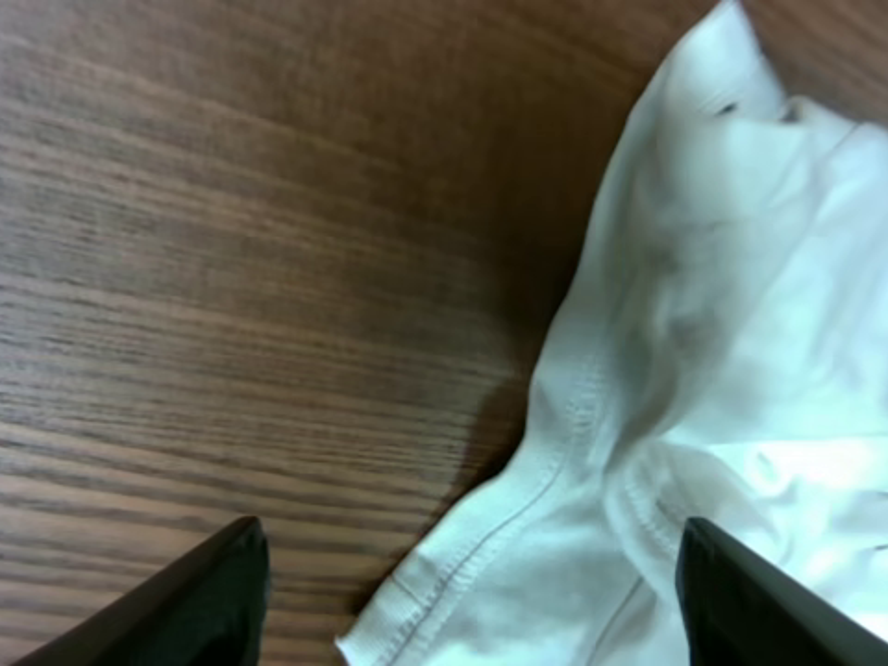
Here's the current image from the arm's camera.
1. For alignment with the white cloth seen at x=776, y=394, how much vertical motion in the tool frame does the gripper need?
0.4 centimetres up.
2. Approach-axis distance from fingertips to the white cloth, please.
4.0 centimetres.
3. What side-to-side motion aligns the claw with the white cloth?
6.5 centimetres to the right.
